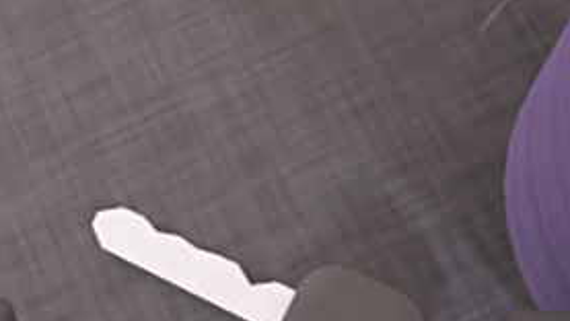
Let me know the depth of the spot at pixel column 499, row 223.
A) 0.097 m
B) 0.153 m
B)
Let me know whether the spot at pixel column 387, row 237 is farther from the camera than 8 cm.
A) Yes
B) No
A)
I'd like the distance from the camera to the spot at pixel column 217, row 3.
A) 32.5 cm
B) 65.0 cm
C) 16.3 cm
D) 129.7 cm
C)
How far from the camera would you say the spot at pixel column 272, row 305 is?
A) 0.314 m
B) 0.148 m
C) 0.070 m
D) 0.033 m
B)
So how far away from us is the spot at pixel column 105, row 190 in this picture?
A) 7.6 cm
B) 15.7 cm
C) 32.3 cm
B)
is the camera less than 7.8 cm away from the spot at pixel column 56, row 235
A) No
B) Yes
A)
